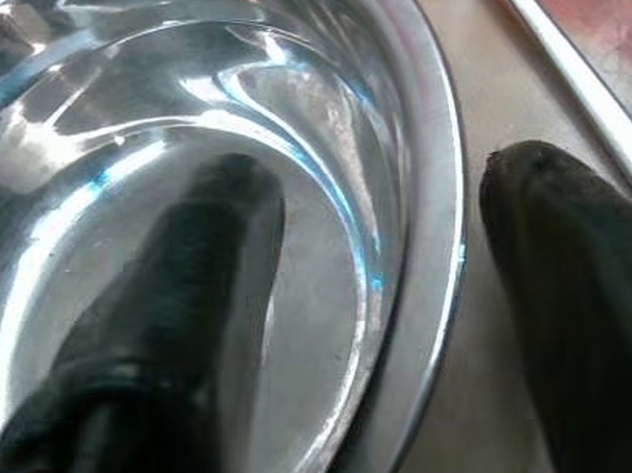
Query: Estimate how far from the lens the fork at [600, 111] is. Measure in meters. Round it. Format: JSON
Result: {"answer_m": 0.11}
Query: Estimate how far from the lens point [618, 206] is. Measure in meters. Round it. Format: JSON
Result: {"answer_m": 0.08}
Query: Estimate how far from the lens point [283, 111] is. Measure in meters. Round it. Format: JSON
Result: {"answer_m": 0.14}
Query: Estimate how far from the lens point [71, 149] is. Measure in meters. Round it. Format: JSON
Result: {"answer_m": 0.16}
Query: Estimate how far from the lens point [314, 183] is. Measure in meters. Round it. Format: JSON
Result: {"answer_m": 0.13}
